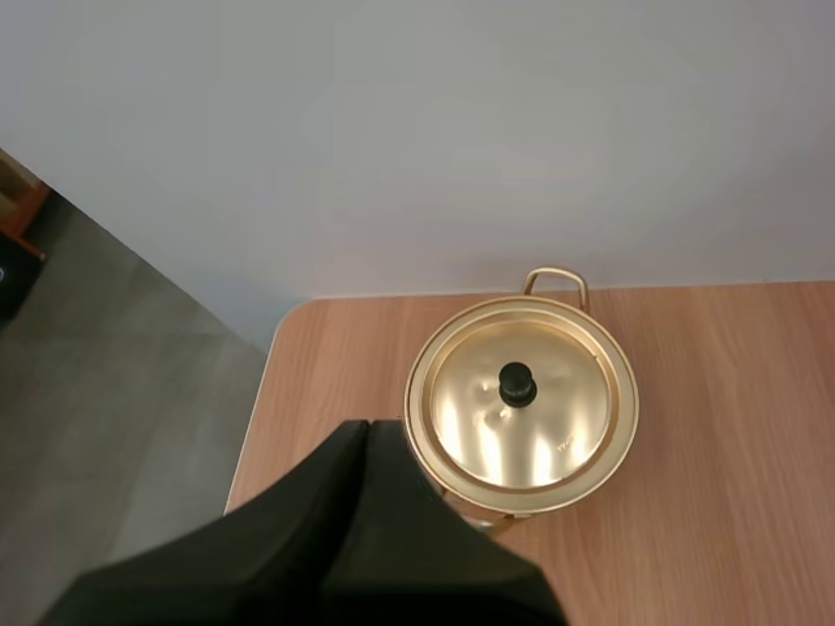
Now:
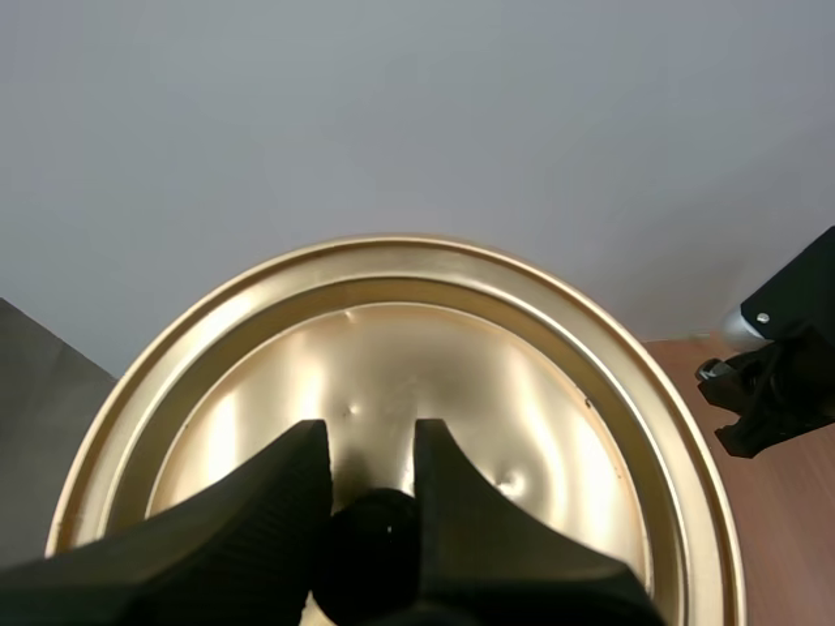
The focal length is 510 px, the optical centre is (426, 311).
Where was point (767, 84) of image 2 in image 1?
out of view
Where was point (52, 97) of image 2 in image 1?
out of view
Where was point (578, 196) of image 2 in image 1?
[765, 51]
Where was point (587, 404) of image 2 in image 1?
moved
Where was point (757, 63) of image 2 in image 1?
out of view
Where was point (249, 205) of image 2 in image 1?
[302, 57]
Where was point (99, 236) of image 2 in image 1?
[124, 99]
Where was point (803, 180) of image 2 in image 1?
out of view
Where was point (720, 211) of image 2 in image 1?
out of view
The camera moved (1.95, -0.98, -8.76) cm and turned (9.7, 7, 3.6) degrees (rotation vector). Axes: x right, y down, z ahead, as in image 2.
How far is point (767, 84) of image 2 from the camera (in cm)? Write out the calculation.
Match in image 1: out of view, so can't triangulate
Estimated depth ≈ 33.2 cm
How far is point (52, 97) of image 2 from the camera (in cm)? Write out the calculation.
Match in image 1: out of view, so can't triangulate
Estimated depth ≈ 31.9 cm
